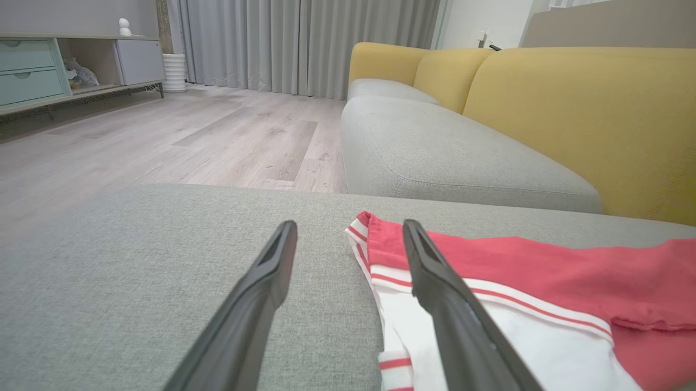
Query: How far is pixel (629, 285) from where the picture was taken?
Result: 19.3 centimetres
Query: If I'm looking through this camera, how far away is pixel (128, 179)?
Result: 105.4 centimetres
Query: From the camera's viewpoint, is pixel (180, 23) closer in than pixel (514, 222)? Yes or no?
Result: no
Query: How much further from the camera does pixel (619, 85) appear to be than pixel (466, 201)?
Result: 9.3 centimetres
Query: From pixel (128, 179), how far is pixel (619, 85)?
Result: 165.1 centimetres
